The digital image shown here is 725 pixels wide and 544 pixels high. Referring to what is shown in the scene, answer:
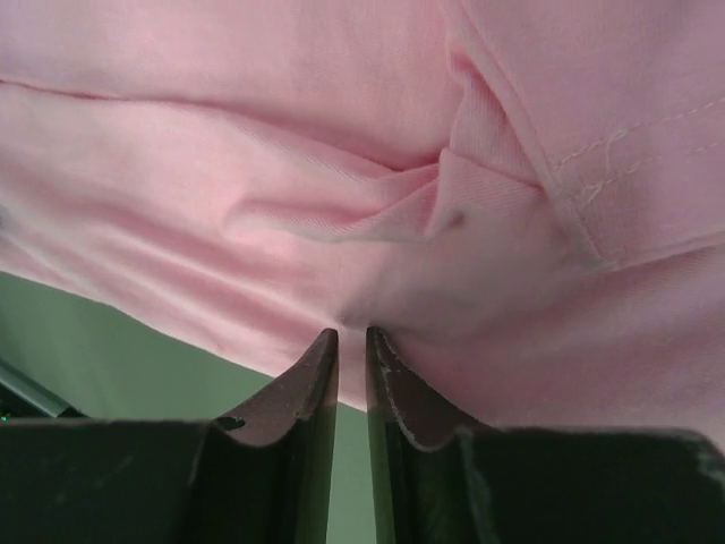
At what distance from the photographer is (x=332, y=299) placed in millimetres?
144

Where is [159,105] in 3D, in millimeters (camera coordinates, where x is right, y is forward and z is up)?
(-62, 135, 52)

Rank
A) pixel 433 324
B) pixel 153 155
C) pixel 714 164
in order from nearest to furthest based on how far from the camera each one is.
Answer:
pixel 714 164, pixel 433 324, pixel 153 155

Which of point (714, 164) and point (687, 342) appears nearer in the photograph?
point (714, 164)

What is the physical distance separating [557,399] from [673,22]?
3.58 inches

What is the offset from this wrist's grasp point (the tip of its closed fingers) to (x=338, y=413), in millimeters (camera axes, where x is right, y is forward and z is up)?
(-6, 31, -35)

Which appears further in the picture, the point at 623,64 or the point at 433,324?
the point at 433,324

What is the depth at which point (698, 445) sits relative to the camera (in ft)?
0.11

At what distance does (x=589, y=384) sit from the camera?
11.6cm

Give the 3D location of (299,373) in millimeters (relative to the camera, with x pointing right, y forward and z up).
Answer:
(-14, 101, -22)

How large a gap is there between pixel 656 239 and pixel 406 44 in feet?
0.22

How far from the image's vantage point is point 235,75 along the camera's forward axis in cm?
12.1

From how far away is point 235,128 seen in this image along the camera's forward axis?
0.414ft

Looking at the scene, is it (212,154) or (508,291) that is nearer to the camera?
(508,291)

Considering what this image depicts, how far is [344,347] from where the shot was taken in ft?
0.50

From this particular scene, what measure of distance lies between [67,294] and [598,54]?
275mm

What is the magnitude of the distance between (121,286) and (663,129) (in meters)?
0.21

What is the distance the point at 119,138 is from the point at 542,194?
14.2cm

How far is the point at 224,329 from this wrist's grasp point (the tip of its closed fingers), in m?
0.06

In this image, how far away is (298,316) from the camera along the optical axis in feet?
0.51

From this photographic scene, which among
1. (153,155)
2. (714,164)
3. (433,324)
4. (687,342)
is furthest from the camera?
(153,155)

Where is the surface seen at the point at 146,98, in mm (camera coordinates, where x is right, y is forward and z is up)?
(-69, 141, 57)

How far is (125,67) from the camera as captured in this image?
0.456 ft

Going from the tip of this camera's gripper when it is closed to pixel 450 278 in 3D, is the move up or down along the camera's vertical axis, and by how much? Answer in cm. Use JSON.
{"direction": "up", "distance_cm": 2.0}

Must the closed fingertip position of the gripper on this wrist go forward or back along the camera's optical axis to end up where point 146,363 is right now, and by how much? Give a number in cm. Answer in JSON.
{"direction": "forward", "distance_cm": 9.6}

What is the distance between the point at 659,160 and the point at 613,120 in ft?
0.04

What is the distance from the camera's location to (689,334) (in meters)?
0.10
